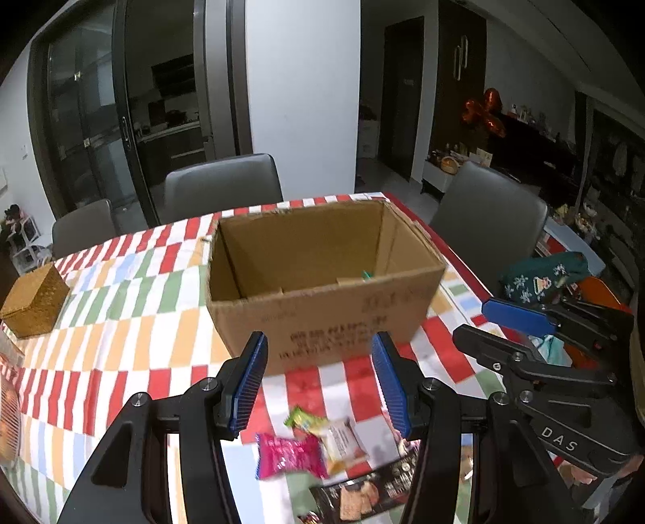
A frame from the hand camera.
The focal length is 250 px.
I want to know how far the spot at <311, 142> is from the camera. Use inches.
48.9 inches
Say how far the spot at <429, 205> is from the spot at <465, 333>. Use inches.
97.4 inches
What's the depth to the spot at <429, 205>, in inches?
88.9 inches
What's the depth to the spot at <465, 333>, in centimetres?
12.6 centimetres
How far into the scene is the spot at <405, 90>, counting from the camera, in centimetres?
224.4 centimetres
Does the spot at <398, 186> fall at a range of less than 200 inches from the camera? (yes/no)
Yes
